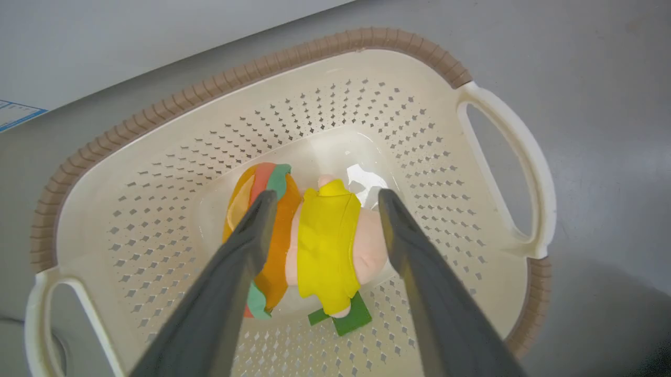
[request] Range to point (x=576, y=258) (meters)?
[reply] 0.300 m
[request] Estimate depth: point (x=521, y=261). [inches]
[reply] 6.9 in
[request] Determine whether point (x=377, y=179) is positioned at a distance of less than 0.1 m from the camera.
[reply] no
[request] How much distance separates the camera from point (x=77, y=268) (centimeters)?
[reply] 16.3 cm
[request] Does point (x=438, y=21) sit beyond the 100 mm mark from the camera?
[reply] yes
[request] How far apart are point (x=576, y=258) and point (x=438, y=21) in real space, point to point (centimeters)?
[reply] 33.8 cm
